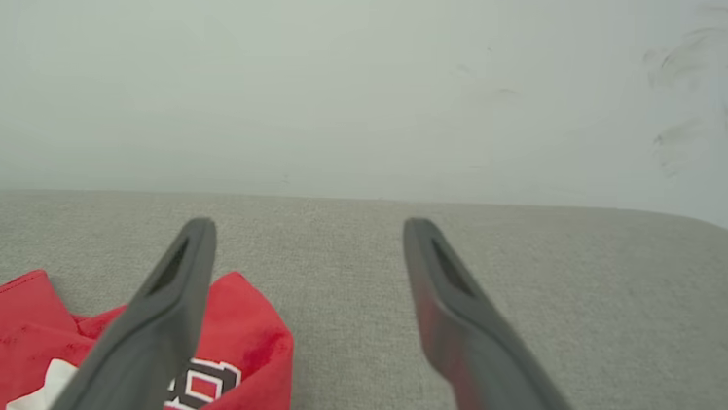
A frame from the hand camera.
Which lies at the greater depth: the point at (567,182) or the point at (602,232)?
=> point at (567,182)
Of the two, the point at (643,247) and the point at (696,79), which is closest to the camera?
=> point at (643,247)
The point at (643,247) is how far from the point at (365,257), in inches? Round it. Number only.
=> 9
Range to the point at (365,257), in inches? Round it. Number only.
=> 15
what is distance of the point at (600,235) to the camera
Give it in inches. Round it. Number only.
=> 17
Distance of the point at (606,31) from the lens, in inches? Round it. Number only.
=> 22
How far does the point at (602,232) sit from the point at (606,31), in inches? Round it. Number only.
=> 10
